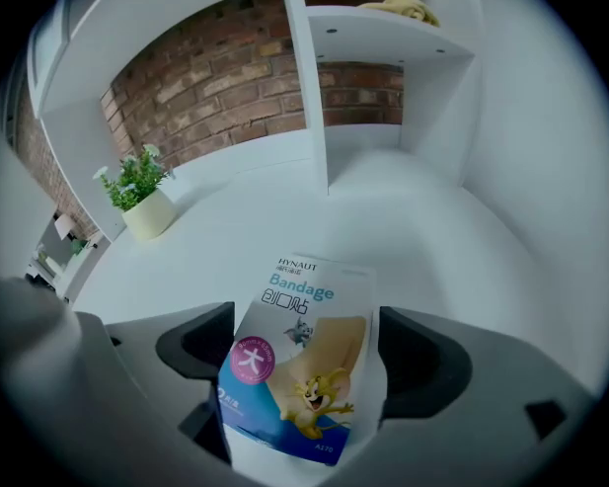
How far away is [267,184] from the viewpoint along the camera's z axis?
290 mm

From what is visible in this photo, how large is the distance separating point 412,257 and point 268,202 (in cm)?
21.7

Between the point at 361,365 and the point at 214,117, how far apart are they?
62.5 cm

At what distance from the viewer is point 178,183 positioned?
399 mm

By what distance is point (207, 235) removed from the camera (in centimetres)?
20.7

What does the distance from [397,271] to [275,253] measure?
127mm

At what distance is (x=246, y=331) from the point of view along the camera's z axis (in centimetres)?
9.6

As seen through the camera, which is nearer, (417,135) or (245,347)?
(245,347)

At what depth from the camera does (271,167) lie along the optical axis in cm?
36.0

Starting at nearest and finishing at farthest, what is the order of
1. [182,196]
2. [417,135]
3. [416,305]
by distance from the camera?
[416,305] → [417,135] → [182,196]

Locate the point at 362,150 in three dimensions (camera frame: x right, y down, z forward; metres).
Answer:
(0.153, -0.242, 0.335)

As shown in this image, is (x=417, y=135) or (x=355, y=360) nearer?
(x=355, y=360)

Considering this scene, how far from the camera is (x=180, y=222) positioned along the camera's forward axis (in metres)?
0.254

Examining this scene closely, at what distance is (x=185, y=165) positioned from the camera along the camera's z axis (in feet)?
1.204

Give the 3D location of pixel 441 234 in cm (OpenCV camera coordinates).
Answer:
(16.9, -0.9, 14.5)

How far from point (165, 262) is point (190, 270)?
71 millimetres

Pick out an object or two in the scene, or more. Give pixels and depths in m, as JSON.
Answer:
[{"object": "flat bandage packet", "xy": [298, 373], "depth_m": 0.074}]

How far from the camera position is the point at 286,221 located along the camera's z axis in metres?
0.198
